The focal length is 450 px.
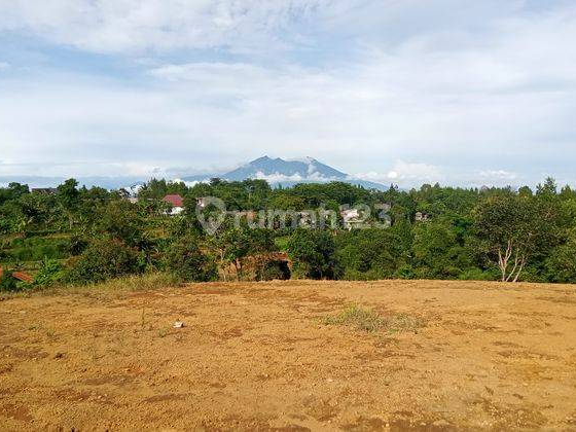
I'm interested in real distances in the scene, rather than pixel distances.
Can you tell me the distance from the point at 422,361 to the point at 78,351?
3.42 metres

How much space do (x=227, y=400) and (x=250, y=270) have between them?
23701mm

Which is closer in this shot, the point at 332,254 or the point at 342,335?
the point at 342,335

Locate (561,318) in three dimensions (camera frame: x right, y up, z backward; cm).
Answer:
(343, -129, -567)

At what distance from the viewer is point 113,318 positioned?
6250 millimetres

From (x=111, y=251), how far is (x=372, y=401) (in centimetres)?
2145

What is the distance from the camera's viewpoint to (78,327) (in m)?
5.72

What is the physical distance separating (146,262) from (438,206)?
53366 millimetres

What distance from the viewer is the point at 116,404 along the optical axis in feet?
11.1

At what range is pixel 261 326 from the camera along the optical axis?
220 inches

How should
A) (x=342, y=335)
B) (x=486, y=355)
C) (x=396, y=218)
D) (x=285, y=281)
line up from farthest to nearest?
(x=396, y=218) → (x=285, y=281) → (x=342, y=335) → (x=486, y=355)

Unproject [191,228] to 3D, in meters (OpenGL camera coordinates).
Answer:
(-7.69, -1.04, -36.40)

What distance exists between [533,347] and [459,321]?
1182 mm

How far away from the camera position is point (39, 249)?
135ft

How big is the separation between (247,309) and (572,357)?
4.12m

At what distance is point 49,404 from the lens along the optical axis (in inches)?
134

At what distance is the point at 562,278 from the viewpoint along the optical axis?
20.9 m

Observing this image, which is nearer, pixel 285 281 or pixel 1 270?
pixel 285 281

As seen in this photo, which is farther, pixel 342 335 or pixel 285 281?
pixel 285 281

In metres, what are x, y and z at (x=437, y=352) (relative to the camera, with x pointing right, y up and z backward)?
(1.46, -1.33, -4.41)

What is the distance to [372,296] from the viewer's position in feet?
24.7

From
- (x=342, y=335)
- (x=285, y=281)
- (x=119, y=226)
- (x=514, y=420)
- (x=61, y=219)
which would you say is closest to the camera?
(x=514, y=420)

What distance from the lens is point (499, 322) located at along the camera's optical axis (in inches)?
217
